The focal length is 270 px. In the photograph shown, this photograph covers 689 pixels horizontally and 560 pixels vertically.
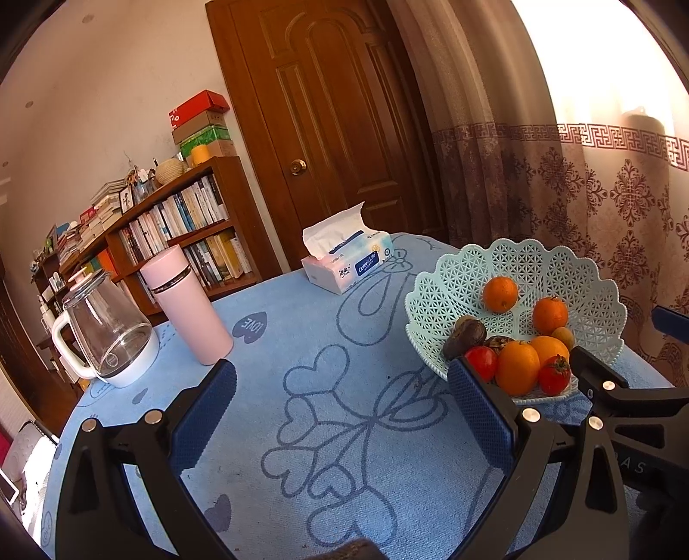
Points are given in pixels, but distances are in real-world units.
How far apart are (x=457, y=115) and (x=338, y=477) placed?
0.90 metres

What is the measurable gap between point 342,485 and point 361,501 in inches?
0.82

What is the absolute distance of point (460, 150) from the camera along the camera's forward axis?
713 mm

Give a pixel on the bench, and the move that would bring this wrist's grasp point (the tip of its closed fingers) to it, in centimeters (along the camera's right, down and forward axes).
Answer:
(345, 431), offset (0.3, 8.7, 6.6)

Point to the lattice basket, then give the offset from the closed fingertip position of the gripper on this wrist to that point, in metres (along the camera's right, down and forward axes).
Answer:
(465, 280), offset (0.143, -0.039, 0.153)

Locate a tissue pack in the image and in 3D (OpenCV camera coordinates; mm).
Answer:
[349, 263], at (11, -31, 390)

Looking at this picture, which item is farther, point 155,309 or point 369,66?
point 155,309

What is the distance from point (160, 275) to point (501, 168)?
85.7 centimetres

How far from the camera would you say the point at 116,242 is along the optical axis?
1039 mm

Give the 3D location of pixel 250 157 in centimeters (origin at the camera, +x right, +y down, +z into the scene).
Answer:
(-42.2, -58.2, 106.8)

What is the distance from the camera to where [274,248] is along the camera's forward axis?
49.93 inches

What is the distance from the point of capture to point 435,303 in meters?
0.27

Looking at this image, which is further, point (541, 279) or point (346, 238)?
point (346, 238)

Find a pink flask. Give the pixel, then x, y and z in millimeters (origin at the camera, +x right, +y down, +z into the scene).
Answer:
(185, 306), at (-197, 28, 292)

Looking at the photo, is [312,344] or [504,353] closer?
[504,353]

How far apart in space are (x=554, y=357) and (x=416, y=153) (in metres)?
1.13

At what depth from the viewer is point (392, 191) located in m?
1.14

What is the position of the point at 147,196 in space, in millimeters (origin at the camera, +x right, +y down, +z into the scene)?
(-895, -404, 927)

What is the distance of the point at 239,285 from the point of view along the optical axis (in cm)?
108.8

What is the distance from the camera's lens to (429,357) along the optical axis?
197 millimetres

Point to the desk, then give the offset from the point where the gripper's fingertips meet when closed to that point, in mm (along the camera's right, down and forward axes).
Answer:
(302,431), offset (-35, 95, 76)

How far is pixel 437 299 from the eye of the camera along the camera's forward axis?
26.8 centimetres

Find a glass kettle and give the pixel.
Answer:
(108, 332)
